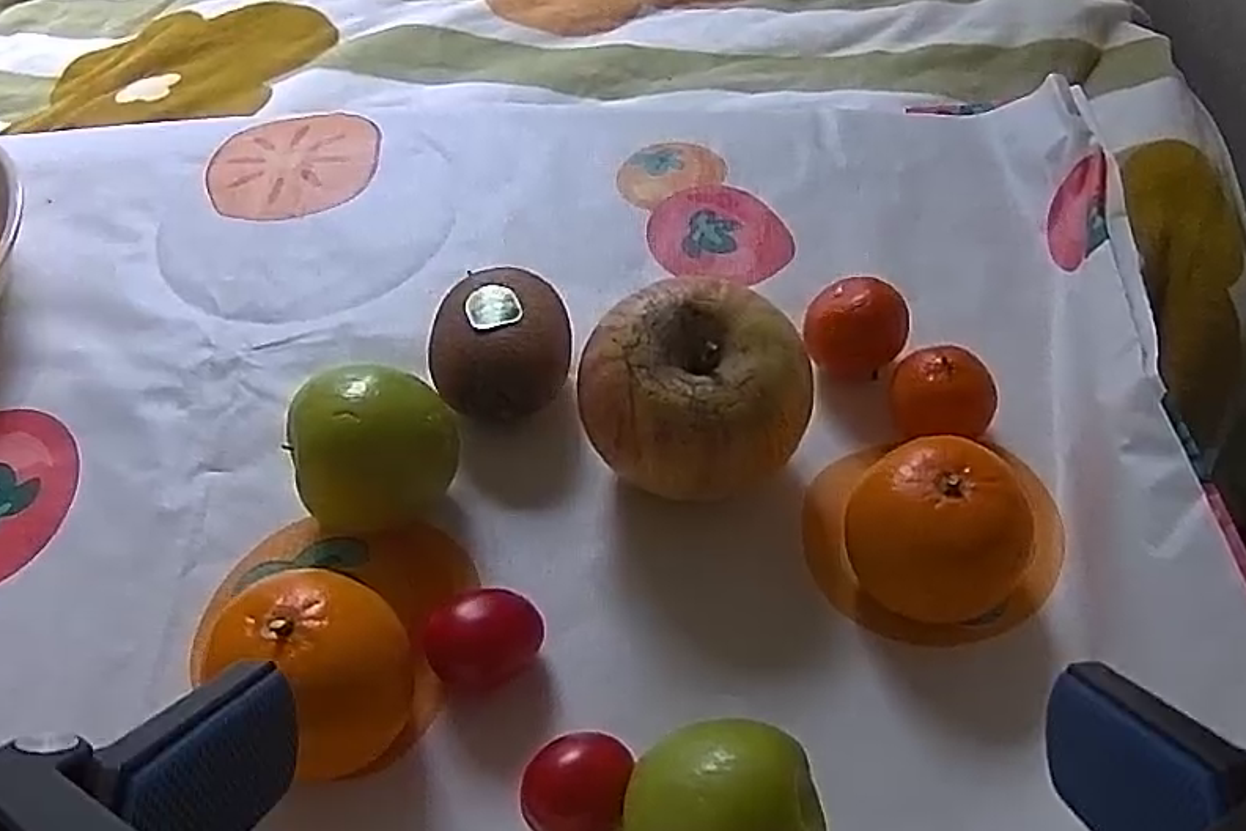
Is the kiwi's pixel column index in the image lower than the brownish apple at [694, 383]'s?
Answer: yes
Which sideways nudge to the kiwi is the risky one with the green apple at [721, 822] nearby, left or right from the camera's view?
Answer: right
